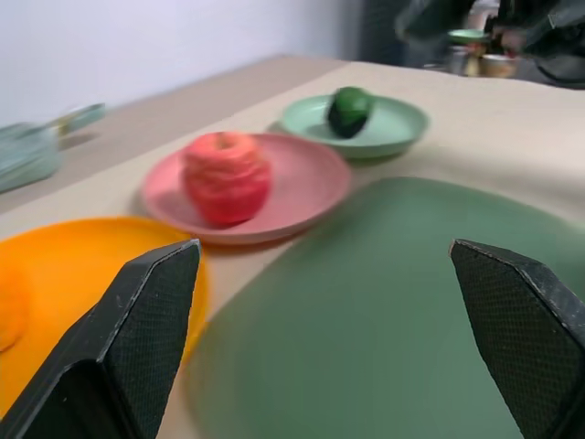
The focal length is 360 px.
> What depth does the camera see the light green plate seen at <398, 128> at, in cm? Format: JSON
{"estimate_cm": 48.4}
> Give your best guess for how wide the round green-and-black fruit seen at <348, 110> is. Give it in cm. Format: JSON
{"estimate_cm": 5.0}
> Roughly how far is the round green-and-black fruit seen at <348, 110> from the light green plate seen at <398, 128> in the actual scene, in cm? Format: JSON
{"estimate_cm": 8.7}
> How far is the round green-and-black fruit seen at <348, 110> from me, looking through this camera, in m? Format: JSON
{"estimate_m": 0.439}
